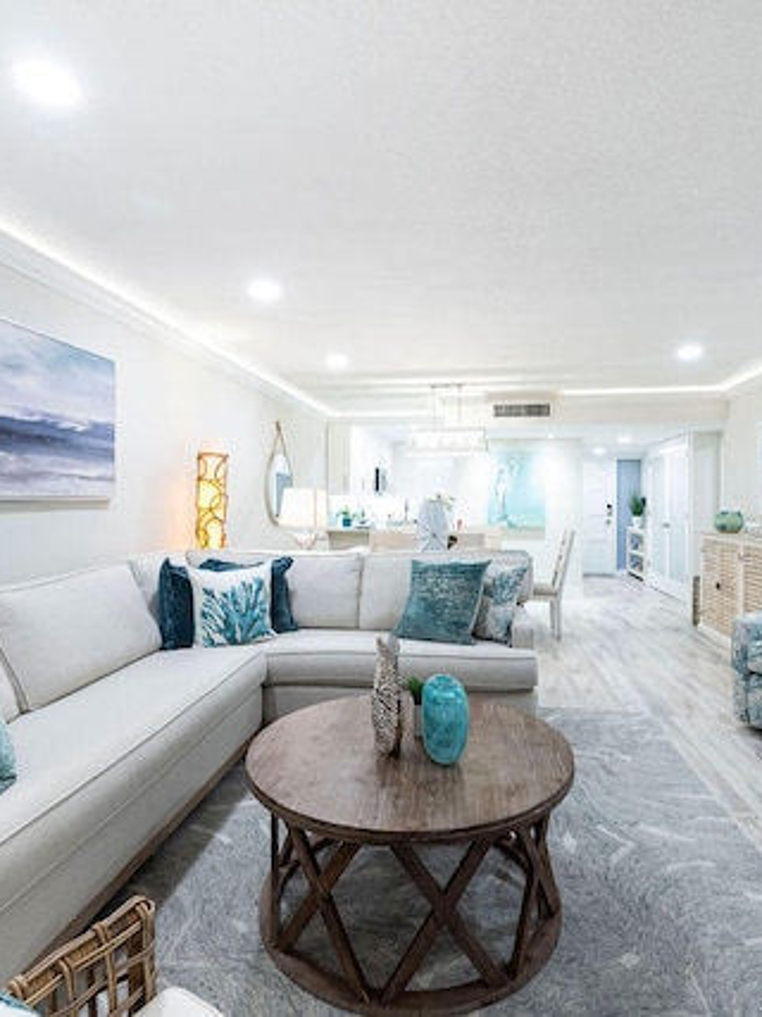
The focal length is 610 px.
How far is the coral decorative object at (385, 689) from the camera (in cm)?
186.9
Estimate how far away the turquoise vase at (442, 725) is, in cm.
180.9
